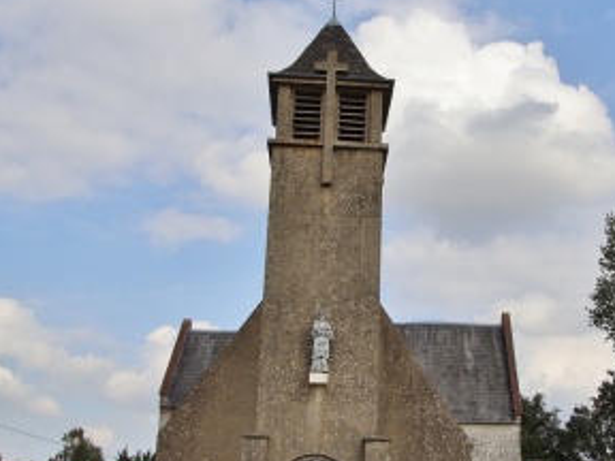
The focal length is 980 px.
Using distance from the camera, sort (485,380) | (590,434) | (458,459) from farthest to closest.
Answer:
(590,434), (485,380), (458,459)

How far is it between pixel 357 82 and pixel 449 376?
1207cm

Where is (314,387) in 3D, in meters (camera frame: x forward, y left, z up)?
(26.91, -0.22, -4.31)

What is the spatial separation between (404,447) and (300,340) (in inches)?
166

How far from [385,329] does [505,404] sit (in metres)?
7.70

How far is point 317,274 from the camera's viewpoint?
27.8 meters

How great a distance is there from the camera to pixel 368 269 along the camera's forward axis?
27785mm

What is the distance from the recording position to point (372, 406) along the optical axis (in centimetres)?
2673

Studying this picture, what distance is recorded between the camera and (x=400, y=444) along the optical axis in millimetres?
27297

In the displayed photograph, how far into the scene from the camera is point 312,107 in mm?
29327

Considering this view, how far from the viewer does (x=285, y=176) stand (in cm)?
2855

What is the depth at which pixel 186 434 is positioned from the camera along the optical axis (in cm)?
2787

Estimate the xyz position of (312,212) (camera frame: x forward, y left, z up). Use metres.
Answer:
(28.21, -0.17, 0.52)

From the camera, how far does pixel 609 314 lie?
123ft

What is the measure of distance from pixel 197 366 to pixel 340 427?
32.4 feet

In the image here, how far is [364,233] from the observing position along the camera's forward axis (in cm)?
2803

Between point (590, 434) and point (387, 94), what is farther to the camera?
point (590, 434)

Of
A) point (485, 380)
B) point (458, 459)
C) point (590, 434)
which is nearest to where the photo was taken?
point (458, 459)

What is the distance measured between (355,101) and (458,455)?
425 inches

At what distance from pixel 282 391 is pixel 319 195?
5704 mm

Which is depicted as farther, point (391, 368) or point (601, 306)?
point (601, 306)

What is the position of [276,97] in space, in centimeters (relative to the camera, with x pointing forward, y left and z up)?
(2960, 91, 402)
